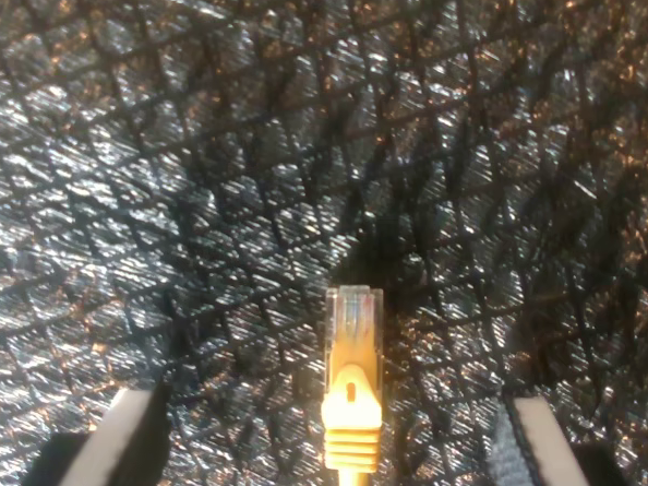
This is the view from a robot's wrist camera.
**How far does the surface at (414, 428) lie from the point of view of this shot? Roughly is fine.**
15 centimeters

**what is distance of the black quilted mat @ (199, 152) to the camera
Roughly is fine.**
13 centimeters

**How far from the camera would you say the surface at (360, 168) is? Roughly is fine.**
13 centimeters

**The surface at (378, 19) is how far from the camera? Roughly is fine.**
12 centimeters

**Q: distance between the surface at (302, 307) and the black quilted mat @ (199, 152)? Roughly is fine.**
4 centimeters

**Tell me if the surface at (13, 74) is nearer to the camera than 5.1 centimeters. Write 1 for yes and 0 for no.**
0

